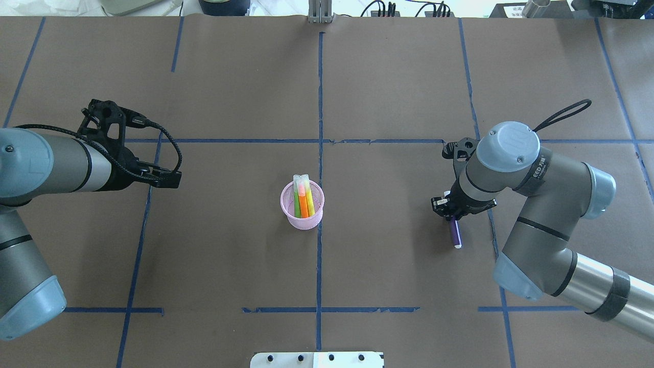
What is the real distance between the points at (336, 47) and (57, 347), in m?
0.957
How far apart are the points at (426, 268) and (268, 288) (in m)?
0.350
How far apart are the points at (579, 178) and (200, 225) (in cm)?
72.9
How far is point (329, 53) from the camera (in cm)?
99.1
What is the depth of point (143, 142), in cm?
89.3
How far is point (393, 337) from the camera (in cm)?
73.8
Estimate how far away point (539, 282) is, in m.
0.522
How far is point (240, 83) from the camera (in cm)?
95.5
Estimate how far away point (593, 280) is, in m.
0.496
